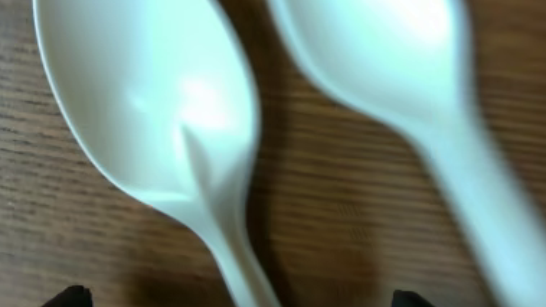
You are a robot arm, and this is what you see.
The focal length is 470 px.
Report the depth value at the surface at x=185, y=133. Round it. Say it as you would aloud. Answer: Four inches.
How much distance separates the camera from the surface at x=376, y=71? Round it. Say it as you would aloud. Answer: Four inches.
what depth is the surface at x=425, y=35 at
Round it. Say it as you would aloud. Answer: Four inches.
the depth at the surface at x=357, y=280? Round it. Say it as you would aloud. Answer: Four inches.
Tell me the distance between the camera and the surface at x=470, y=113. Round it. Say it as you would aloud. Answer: Four inches.
